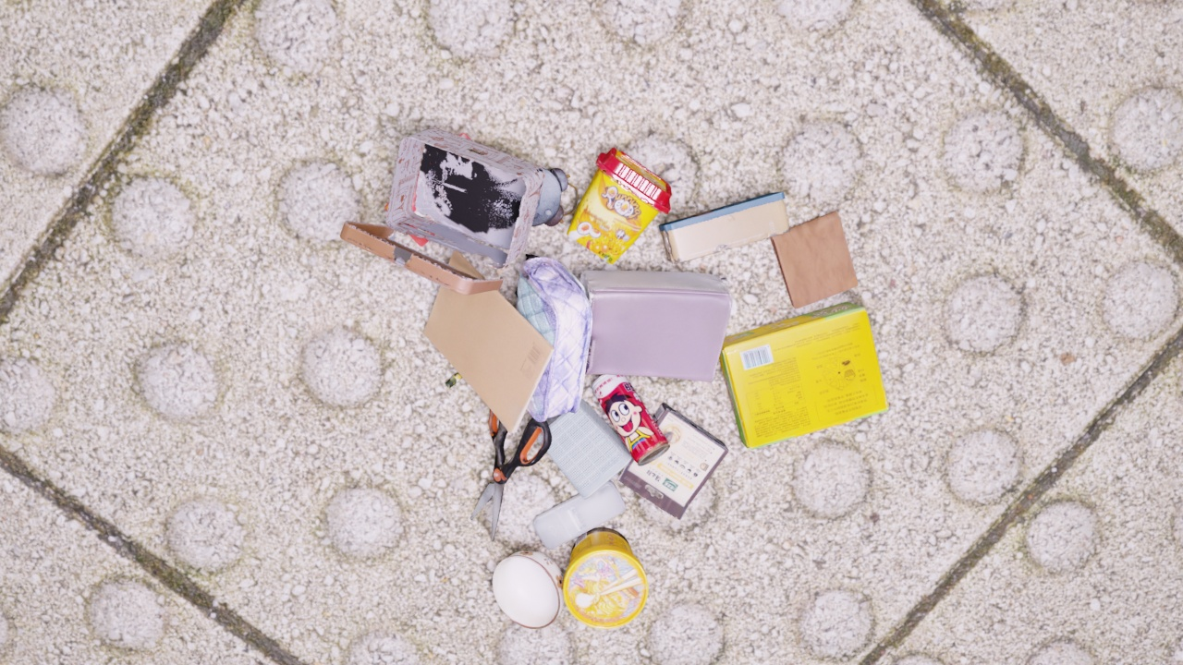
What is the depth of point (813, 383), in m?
1.172
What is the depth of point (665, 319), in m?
1.116
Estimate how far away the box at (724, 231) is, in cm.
116.0
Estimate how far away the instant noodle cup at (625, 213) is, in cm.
114.3
